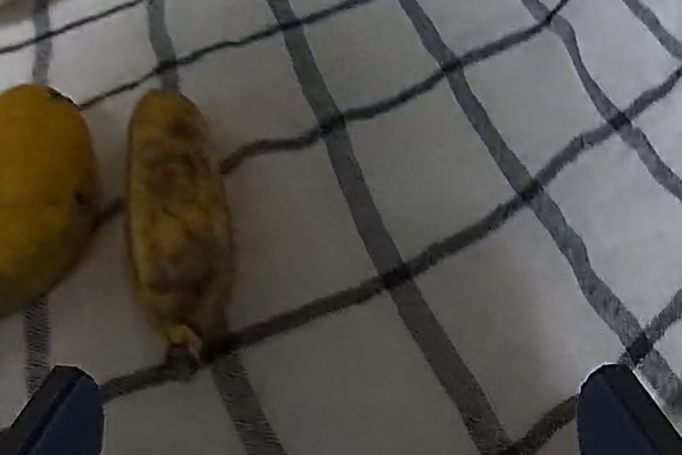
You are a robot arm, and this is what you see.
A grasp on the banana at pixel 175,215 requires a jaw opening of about 0.030 meters.
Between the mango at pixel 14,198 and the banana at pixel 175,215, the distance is 0.047 meters.
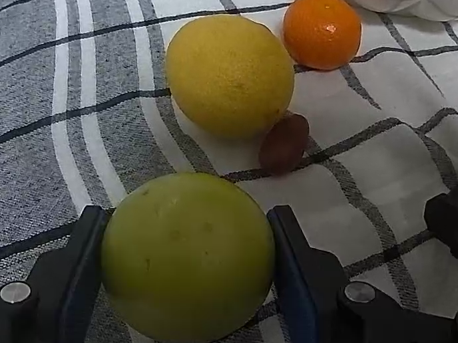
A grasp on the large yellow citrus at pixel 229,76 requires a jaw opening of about 0.057 meters.
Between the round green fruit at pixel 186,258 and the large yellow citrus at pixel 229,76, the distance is 0.090 meters.
